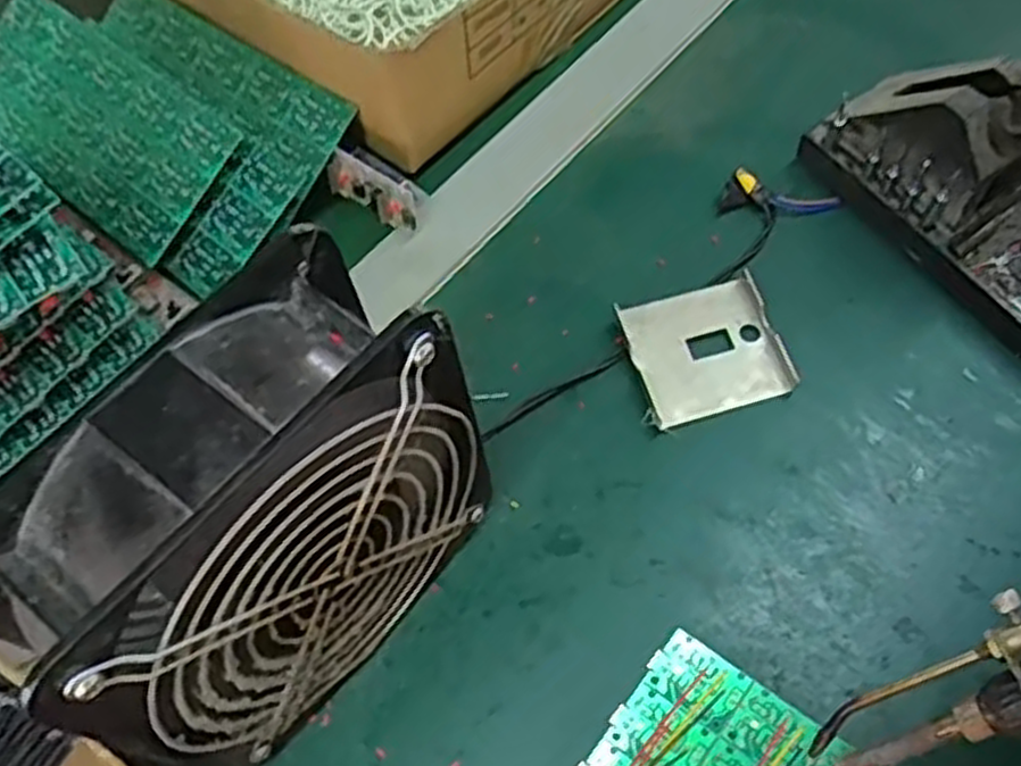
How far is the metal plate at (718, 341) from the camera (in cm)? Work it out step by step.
Opposite edges: (633, 368), (772, 326)
Actual size ≈ 6.8 cm
Size in pixels = √((772 − 633)² + (368 − 326)²) = 145 px
Focal length ≈ 880 px
Depth = focal length × actual size / size in pixels = 880 × 6.8 / 145 = 41.3 cm
